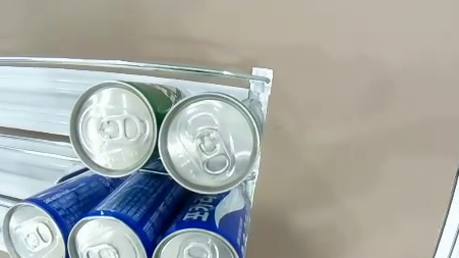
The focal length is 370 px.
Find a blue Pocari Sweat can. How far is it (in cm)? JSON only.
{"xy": [112, 242], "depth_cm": 20.8}
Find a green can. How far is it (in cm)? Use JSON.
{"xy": [117, 115], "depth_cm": 18.9}
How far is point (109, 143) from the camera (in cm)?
19.4
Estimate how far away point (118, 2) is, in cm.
30.8
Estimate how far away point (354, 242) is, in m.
0.330
